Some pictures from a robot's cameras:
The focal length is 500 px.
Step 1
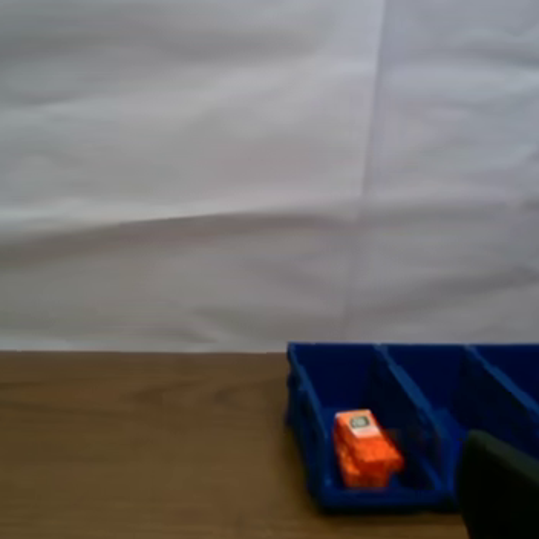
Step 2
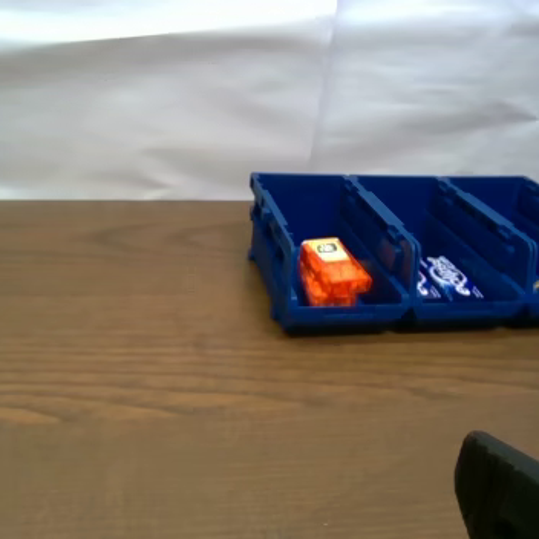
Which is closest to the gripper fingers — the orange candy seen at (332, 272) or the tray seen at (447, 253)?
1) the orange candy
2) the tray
1
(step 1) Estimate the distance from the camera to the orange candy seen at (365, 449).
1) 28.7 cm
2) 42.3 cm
2
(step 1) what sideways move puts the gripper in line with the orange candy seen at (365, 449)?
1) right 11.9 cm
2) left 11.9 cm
1
